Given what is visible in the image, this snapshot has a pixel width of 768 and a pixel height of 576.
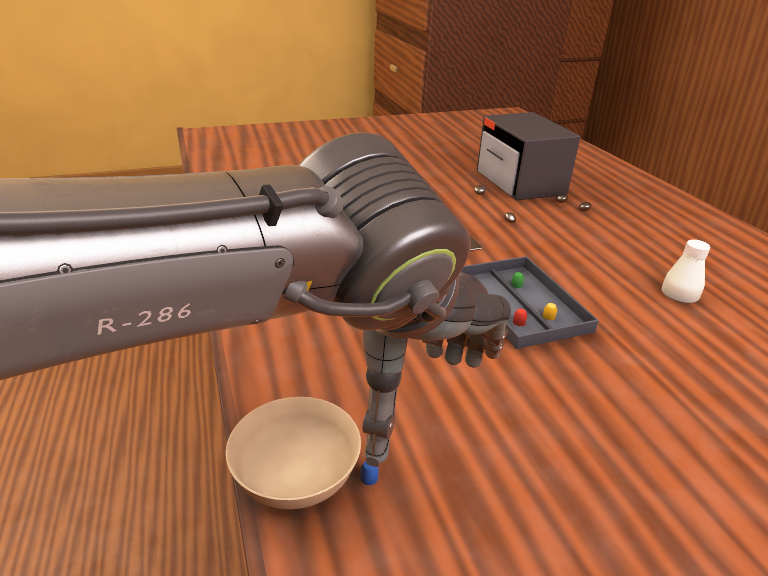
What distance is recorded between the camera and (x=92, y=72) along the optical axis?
2.792 m

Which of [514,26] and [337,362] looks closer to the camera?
[337,362]

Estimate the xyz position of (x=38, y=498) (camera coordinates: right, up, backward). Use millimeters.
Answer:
(-877, -534, -1435)

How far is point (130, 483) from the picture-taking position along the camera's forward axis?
4.865 feet

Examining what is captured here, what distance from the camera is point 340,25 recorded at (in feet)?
10.068

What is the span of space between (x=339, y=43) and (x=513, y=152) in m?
2.292

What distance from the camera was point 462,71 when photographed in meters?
2.559

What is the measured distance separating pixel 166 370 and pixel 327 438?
1424 millimetres

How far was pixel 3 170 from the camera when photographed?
2.883m

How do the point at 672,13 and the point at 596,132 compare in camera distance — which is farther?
the point at 596,132

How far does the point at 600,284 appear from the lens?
912 millimetres

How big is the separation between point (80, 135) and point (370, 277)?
319.8cm

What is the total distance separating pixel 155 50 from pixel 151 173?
0.645 meters

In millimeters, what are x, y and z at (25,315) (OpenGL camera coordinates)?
(-104, -8, -164)

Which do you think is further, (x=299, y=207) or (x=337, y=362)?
(x=337, y=362)

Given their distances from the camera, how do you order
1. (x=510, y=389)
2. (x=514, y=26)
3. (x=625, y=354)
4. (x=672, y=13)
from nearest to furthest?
(x=510, y=389)
(x=625, y=354)
(x=514, y=26)
(x=672, y=13)

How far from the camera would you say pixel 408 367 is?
723mm

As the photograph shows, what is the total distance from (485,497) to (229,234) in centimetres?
45.3

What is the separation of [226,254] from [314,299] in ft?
0.149

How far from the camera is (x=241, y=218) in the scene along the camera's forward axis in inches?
8.05

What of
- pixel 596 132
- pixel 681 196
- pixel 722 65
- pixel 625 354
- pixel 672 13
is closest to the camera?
pixel 625 354

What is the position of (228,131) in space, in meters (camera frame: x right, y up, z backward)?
(-0.414, 0.417, -1.506)

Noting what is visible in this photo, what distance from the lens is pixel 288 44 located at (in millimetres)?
3030
